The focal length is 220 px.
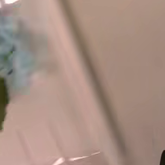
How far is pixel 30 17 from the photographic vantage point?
27.5 cm

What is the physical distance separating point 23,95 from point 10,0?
12.9 cm

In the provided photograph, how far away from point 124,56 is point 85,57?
0.166 ft

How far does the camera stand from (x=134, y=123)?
0.992 feet

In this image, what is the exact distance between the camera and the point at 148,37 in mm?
277

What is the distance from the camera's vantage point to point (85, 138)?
0.30 m

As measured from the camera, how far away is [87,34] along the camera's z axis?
0.28 m

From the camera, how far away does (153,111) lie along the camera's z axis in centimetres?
29.7

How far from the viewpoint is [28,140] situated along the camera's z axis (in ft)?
1.01

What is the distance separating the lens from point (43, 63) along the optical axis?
286 mm

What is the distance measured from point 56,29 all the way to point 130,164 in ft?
0.69

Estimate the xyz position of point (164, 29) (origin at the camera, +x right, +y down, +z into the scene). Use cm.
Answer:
(10.5, -6.9, 27.4)

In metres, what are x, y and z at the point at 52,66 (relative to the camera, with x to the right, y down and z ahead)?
(-0.040, -0.022, 0.286)

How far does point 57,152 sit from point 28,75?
113 mm

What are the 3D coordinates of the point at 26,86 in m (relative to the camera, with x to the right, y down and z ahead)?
(-0.077, 0.005, 0.292)

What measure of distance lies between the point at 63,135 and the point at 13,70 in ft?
0.37

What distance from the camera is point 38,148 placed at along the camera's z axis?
309 mm
